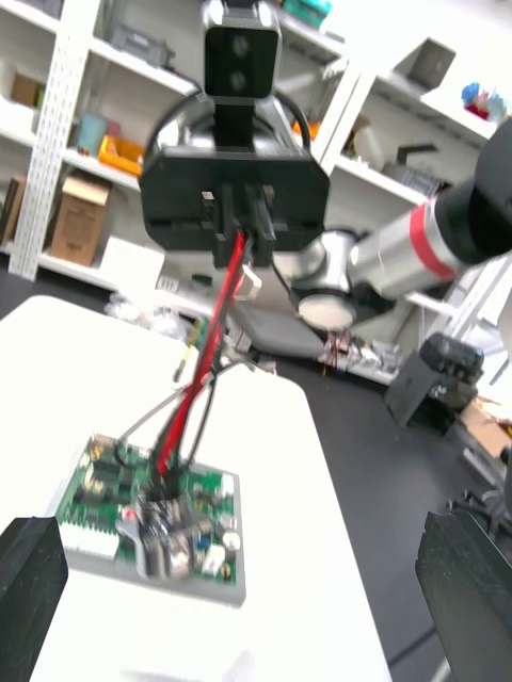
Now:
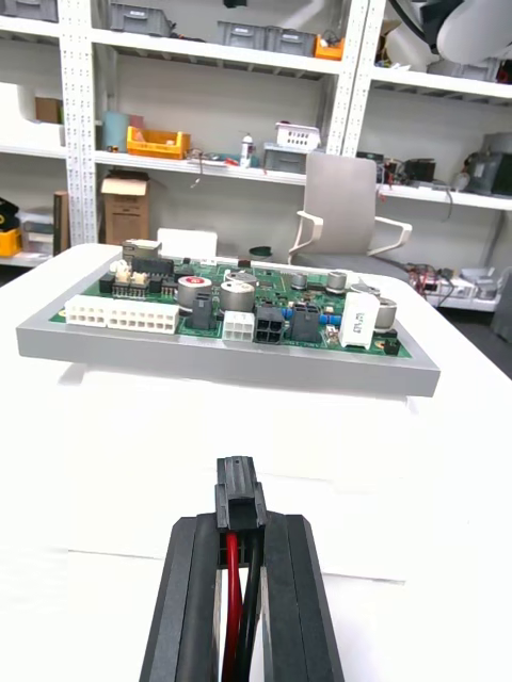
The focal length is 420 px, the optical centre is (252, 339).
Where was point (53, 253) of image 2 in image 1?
out of view
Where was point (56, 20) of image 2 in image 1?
[57, 17]
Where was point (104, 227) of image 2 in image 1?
[55, 220]
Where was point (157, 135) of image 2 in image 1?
[130, 147]
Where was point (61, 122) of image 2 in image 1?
[37, 107]
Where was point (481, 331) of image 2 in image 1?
[375, 399]
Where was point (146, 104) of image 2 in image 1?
[128, 114]
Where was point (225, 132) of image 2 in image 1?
hidden
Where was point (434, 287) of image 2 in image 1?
[346, 352]
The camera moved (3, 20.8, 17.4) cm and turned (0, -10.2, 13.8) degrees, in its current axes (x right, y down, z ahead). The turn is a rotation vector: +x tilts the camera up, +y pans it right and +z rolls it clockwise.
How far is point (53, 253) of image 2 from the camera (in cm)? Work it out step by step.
In image 1: out of view, so can't triangulate
Depth by eye ≈ 246.4 cm
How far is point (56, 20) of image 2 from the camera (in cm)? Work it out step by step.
In image 1: (57, 17)
Lens distortion: too large to triangulate
Depth by eye ≈ 205.7 cm
